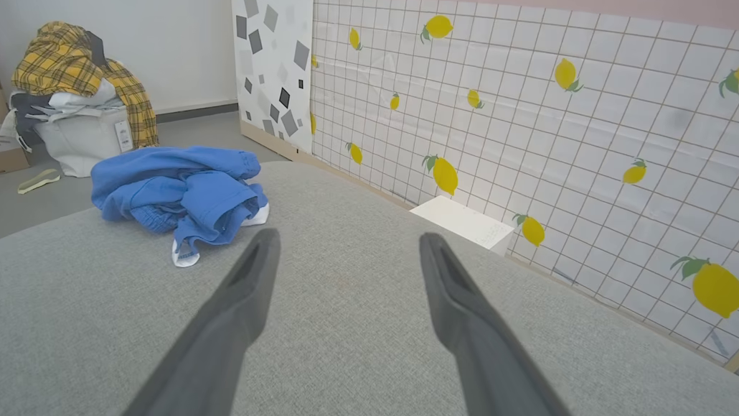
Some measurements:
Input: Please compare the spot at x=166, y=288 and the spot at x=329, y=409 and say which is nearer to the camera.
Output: the spot at x=329, y=409
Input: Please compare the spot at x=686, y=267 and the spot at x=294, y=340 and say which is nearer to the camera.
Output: the spot at x=294, y=340
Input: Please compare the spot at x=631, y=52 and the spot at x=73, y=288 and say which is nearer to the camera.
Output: the spot at x=73, y=288
